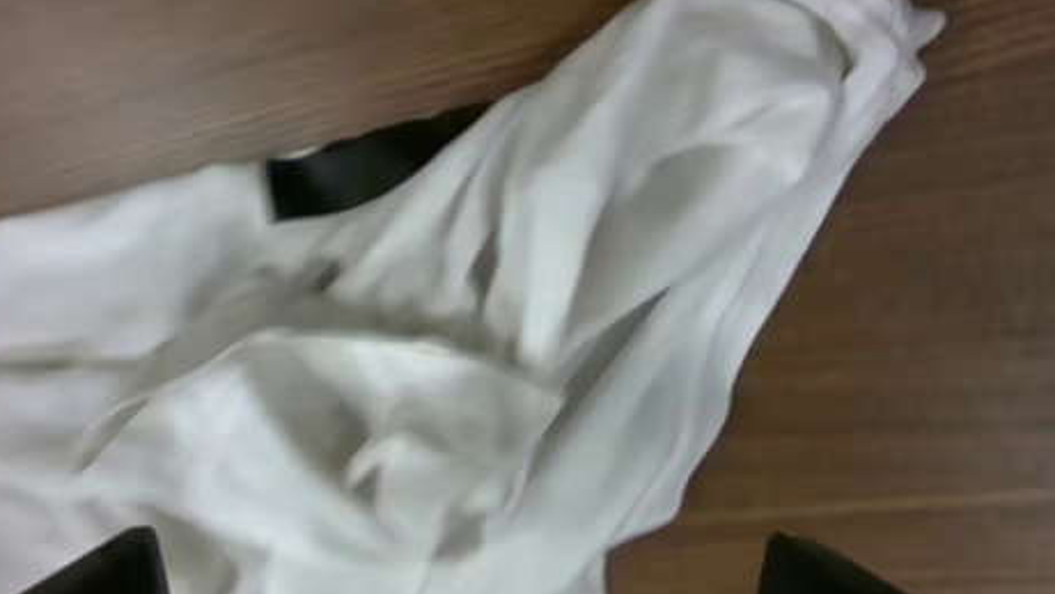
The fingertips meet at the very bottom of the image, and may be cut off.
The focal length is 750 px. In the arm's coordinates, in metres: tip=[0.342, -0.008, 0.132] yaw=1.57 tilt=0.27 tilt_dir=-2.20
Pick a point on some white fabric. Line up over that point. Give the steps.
White fabric: pixel (391, 395)
Where the gripper would land: (578, 304)
Gap right in the picture ≈ -0.057 m
Gap up in the picture ≈ -0.035 m
Picture right, in the arm's axes = (cos(yaw), sin(yaw)) = (cos(1.57), sin(1.57)) = (0.001, 1.000)
Picture up, in the arm's axes = (-sin(yaw), cos(yaw)) = (-1.000, 0.001)
Move = gap right × picture right + gap up × picture up = -0.057 × (0.001, 1.000) + (-0.035) × (-1.000, 0.001) = (0.035, -0.057) m
Target = tip + move = (0.342, -0.008) + (0.035, -0.057) = (0.377, -0.065) m
Length of the move = √(0.035² + (-0.057)²) = 0.067 m
Lined up already (within 0.02 m)? 0.067 ≥ 0.02, so no
